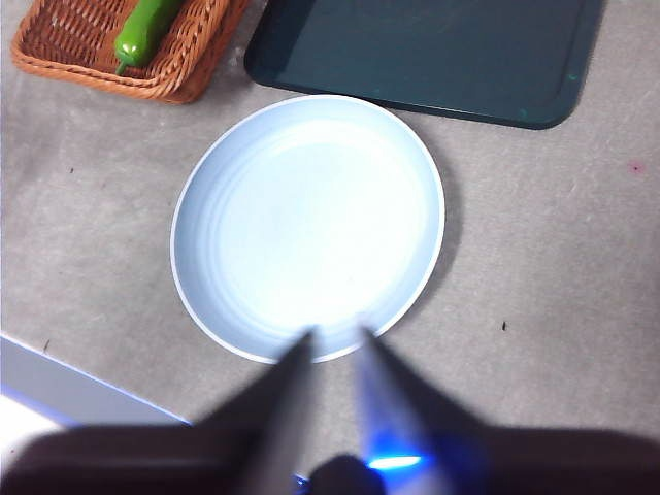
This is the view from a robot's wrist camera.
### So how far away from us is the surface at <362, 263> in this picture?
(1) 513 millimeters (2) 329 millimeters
2

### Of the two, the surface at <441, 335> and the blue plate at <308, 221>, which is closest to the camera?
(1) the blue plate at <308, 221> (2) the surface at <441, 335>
2

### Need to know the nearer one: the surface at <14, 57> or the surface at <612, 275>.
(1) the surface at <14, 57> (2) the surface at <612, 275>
2

